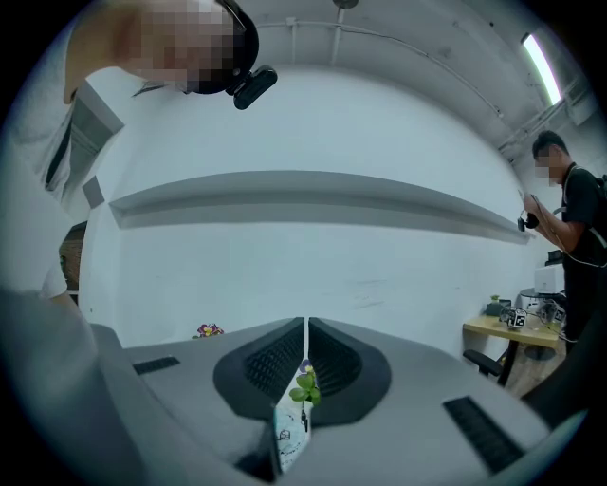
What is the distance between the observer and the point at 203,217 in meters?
0.625

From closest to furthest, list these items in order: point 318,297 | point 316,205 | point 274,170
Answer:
point 274,170
point 318,297
point 316,205

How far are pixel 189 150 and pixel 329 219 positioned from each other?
2.642ft

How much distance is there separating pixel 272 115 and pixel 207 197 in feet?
1.834

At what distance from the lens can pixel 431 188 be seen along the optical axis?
21.23 inches

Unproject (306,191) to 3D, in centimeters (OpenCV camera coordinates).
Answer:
(0.5, -26.1, 65.6)

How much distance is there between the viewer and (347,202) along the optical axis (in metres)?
0.674

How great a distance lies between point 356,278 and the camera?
1.974 ft

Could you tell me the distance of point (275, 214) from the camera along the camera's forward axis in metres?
0.642

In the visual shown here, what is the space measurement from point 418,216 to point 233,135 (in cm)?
107.0

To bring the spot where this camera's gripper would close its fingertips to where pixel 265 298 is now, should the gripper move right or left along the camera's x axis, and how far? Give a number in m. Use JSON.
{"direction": "left", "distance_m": 0.163}

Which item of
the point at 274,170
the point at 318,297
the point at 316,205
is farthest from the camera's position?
the point at 316,205

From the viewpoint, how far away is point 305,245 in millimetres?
619

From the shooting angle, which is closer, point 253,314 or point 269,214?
point 253,314

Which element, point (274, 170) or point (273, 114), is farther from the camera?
point (273, 114)

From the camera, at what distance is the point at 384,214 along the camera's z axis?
2.206ft

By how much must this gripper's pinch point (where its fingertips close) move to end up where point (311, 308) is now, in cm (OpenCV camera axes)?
(3.1, 20.5, 46.0)

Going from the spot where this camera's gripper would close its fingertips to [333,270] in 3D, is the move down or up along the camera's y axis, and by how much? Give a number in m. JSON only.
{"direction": "down", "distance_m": 0.051}

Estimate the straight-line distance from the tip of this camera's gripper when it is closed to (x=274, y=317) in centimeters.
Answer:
52.1

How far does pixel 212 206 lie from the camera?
0.639m

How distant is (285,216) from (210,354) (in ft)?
2.043

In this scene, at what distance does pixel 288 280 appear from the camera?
58.5 cm

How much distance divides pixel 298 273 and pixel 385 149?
2.376 ft

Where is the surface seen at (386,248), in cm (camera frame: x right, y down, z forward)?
(38.8, 1.1, 63.7)

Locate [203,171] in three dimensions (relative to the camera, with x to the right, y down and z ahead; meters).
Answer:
(-0.443, -0.323, 0.501)

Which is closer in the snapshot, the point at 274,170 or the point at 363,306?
the point at 274,170

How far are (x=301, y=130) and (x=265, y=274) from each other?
0.682 m
